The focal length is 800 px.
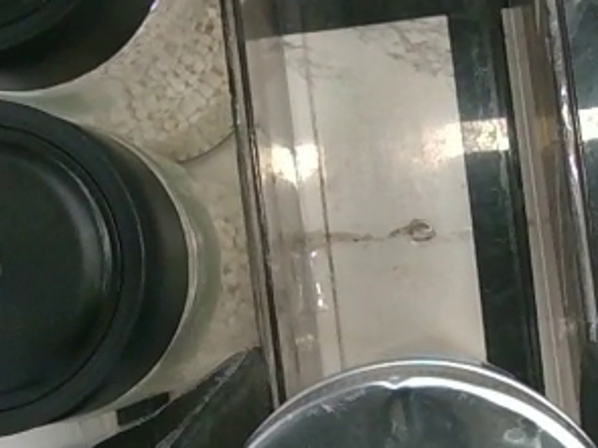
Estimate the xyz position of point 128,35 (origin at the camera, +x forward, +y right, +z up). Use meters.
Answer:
(0.176, -0.035, 0.039)

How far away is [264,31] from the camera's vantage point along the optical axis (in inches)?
9.22

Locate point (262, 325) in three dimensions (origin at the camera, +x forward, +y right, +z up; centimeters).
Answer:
(19.5, -0.8, -2.5)

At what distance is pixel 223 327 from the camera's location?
8.08 inches

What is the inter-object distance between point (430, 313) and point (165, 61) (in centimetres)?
11.0

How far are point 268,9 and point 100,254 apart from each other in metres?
0.117

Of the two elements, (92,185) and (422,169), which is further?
(422,169)

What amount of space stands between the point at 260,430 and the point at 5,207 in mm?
76

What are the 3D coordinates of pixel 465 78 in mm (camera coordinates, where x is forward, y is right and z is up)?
(252, 53, 46)

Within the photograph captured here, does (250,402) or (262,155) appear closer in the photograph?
(250,402)

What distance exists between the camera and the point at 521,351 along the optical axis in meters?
0.241

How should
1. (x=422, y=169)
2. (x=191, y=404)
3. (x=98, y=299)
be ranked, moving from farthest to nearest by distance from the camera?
(x=422, y=169), (x=98, y=299), (x=191, y=404)

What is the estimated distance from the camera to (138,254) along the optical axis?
6.04 inches

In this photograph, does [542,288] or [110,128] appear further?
[542,288]

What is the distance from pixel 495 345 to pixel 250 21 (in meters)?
0.120

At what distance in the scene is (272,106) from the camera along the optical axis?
0.241m

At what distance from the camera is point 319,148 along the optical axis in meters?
0.257

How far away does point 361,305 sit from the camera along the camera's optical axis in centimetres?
25.1

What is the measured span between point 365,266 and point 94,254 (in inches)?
4.59

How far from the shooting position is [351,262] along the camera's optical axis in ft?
0.829

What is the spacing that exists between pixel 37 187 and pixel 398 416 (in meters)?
0.088

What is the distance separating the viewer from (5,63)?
0.166 m

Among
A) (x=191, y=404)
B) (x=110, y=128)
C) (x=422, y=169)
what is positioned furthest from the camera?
(x=422, y=169)
